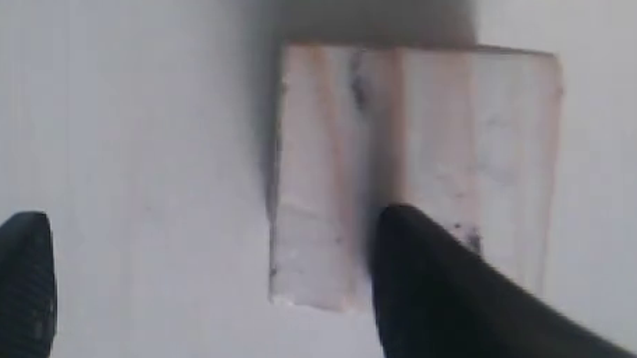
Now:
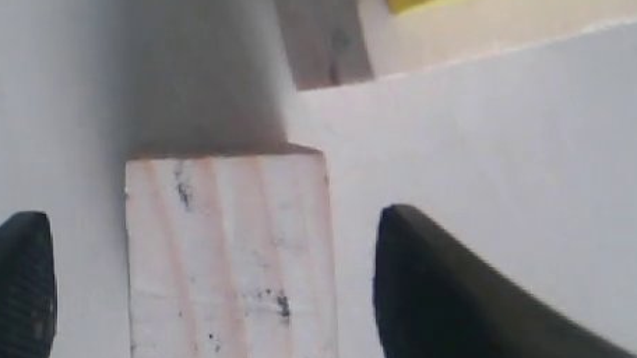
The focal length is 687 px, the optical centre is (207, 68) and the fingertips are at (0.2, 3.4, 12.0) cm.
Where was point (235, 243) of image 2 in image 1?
[422, 162]
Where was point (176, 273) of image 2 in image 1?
[338, 190]
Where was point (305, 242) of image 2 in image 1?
[516, 171]
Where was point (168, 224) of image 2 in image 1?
[334, 130]
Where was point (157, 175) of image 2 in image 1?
[326, 66]
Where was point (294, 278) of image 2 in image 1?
[494, 215]
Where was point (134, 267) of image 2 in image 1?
[285, 177]
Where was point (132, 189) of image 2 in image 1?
[291, 81]
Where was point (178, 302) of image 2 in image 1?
[336, 226]
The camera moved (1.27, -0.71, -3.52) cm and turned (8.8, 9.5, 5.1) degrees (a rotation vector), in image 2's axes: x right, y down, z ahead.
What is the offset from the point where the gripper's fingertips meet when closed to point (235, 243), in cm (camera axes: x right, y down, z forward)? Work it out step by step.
Match in image 1: (422, 162)
Lens distortion: small
With the camera's turn undone = (422, 162) rotated by (-8.8, -9.5, -5.1) degrees = (319, 252)
Shift in x = 319 - 235 = 84 px
Pixels from centre = 319 - 207 = 112 px
Depth = (focal length · move right - pixels from centre · move ahead) / shift = (687 · 1.27 - 112 · (-3.52)) / 84 = (872.49 - (-394.24)) / 84 = 1266.73 / 84 = 15.1 cm
Right of the camera = (x - centre x) · depth / focal length = (235 - 207) · 15.1 / 687 = 0.6 cm
Down from the camera = (y - centre y) · depth / focal length = (243 - 68) · 15.1 / 687 = 3.8 cm
From the fingertips = (right, down, depth) - fingertips = (0.6, 3.8, 15.1) - (0.2, 3.4, 12.0) = (0.4, 0.4, 3.1) cm
Would the fingertips close on that exact spot? no
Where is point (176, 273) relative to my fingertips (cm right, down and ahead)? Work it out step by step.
Match in image 1: (338, 190)
Lens distortion: small
With the camera's turn undone = (338, 190) rotated by (-8.8, -9.5, -5.1) degrees = (240, 292)
Shift in x = 240 - 176 = 64 px
Pixels from centre = 240 - 207 = 33 px
Depth = (focal length · move right - pixels from centre · move ahead) / shift = (687 · 1.27 - 33 · (-3.52)) / 64 = (872.49 - (-116.16)) / 64 = 988.65 / 64 = 15.4 cm
Right of the camera = (x - centre x) · depth / focal length = (176 - 207) · 15.4 / 687 = -0.7 cm
Down from the camera = (y - centre y) · depth / focal length = (273 - 68) · 15.4 / 687 = 4.6 cm
From the fingertips = (right, down, depth) - fingertips = (-0.7, 4.6, 15.4) - (0.2, 3.4, 12.0) = (-0.9, 1.2, 3.4) cm
Would the fingertips close on that exact spot? no
